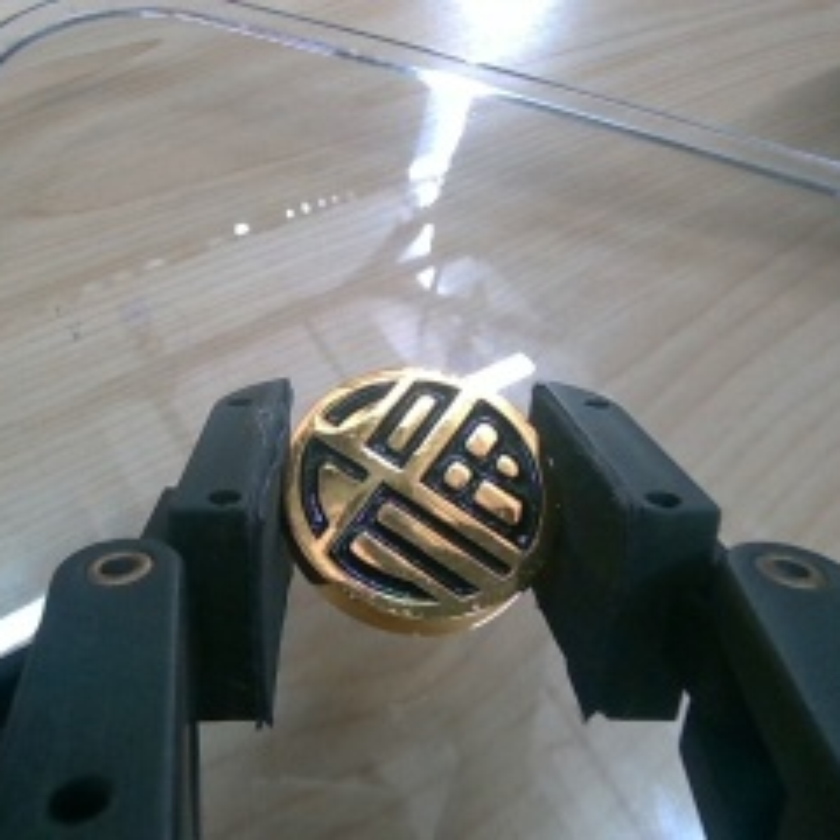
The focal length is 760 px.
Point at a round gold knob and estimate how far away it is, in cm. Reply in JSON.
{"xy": [418, 495], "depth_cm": 9.4}
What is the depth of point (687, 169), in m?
0.197
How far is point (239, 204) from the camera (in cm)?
18.7
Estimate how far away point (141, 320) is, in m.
0.166
